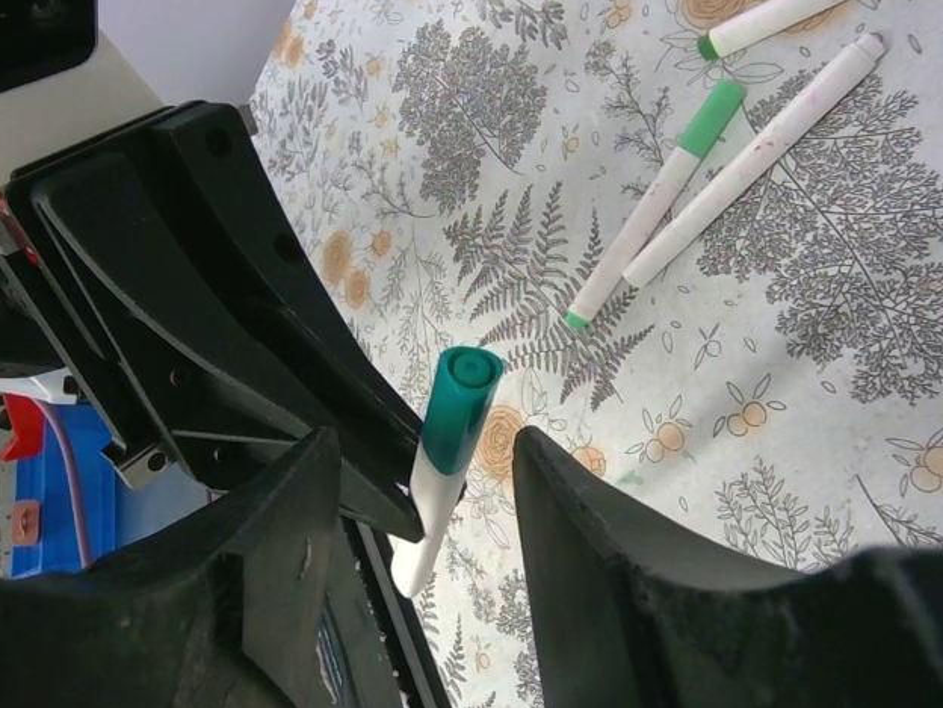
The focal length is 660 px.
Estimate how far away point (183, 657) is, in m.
0.055
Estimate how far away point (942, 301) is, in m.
0.213
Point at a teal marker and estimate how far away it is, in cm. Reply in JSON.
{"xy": [469, 366], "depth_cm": 12.2}
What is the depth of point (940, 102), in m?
0.219
